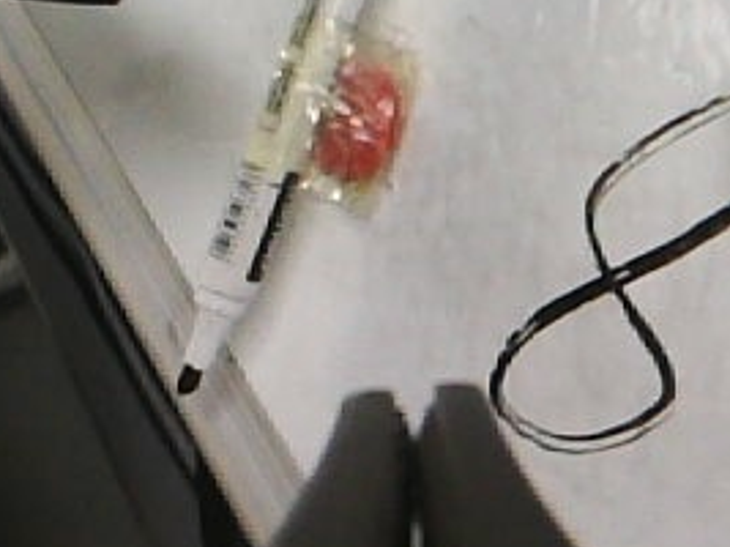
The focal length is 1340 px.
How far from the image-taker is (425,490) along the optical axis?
3.67 inches

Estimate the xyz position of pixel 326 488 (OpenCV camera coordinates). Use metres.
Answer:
(-0.003, 0.015, 0.095)

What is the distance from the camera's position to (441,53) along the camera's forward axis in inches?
12.60

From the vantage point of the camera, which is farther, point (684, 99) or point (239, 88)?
point (239, 88)

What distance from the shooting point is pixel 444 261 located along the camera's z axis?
12.35 inches

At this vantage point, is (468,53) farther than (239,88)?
No

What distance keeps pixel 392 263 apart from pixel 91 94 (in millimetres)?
127

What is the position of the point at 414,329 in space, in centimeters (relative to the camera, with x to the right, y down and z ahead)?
(1.2, 1.3, 31.7)

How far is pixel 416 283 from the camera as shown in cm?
31.8

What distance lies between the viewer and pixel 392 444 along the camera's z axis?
100 millimetres

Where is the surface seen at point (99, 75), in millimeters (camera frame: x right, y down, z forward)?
(-79, -59, 399)

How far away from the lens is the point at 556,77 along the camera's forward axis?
29.9 centimetres

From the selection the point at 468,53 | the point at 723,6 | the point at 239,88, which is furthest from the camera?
the point at 239,88

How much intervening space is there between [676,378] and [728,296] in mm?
20

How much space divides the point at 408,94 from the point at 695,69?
75 mm

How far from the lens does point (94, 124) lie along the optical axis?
0.40 metres

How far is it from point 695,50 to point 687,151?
0.02 m

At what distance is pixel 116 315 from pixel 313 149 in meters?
0.08

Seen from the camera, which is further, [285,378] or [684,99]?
[285,378]

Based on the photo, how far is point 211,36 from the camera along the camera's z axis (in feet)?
1.22

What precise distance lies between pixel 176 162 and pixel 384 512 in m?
0.29

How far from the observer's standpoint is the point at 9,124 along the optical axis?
41.4 centimetres

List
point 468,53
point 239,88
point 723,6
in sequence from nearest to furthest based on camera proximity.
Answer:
point 723,6
point 468,53
point 239,88
